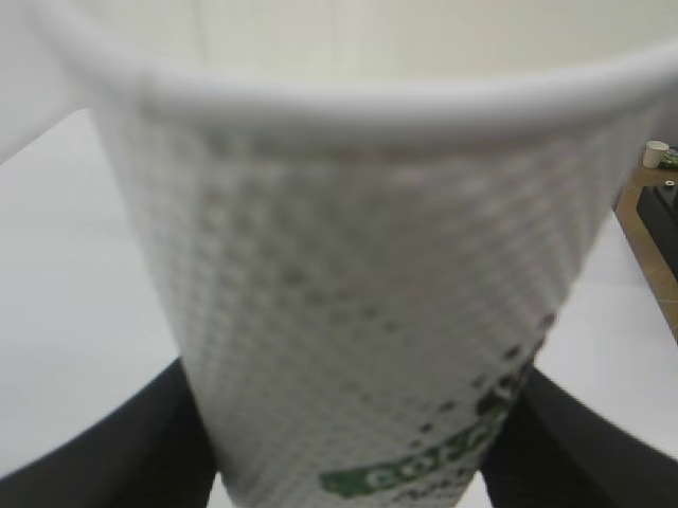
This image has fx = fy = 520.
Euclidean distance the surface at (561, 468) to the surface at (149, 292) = 337 mm
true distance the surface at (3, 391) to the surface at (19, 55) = 385 mm
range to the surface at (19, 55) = 539 mm
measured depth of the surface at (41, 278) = 383 mm
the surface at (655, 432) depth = 279 mm
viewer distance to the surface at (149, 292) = 368 mm
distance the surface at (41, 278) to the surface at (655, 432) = 405 mm
